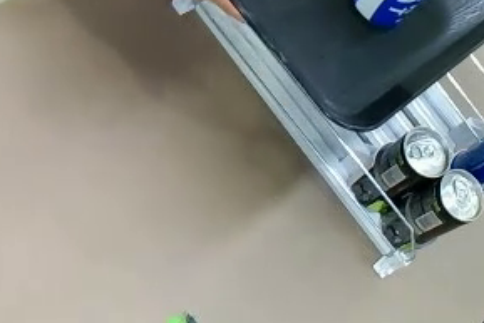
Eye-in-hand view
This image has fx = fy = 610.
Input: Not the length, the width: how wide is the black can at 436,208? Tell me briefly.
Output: Probably around 5.0 centimeters.
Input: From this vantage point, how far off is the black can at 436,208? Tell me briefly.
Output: The depth is 55.5 centimeters.
